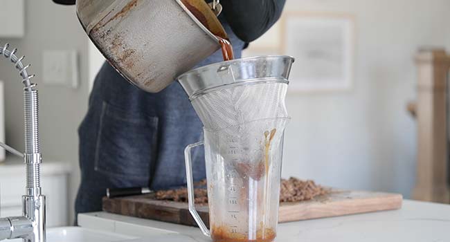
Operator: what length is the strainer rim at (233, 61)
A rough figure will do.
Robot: 0.2m
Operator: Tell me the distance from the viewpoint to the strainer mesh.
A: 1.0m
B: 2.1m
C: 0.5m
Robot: B
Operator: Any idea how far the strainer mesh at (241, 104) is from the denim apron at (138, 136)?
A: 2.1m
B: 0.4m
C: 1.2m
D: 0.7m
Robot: D
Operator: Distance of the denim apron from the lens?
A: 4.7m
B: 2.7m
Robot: B
